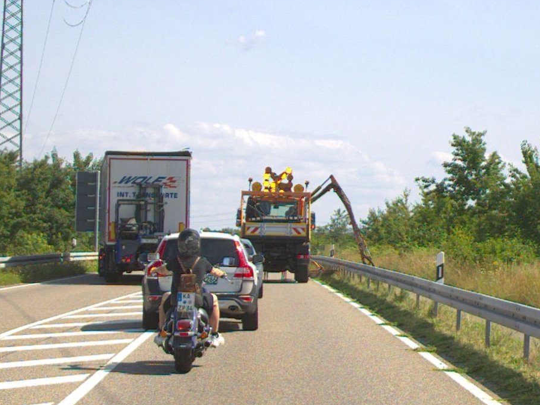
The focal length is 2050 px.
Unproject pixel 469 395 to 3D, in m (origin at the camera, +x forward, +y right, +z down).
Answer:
(19.56, 1.91, 1.83)

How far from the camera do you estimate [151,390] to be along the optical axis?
1979cm

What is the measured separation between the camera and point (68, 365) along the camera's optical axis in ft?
76.1

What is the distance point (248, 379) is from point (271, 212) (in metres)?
47.8

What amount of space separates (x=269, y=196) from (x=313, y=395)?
5005cm

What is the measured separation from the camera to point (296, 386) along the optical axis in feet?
67.3

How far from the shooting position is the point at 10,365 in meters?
23.1

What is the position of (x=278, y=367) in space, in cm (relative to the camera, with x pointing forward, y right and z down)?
(2341, 9, 187)

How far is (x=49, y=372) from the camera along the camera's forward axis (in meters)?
22.2

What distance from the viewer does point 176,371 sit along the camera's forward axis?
2245 centimetres

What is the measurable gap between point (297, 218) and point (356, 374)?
144 ft

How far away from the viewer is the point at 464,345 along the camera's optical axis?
2726 cm

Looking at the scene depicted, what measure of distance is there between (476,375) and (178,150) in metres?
40.6

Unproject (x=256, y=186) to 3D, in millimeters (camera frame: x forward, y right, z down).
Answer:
(62316, -393, -494)

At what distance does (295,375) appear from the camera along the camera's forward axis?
21719 mm

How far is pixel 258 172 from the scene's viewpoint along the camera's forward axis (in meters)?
62.5
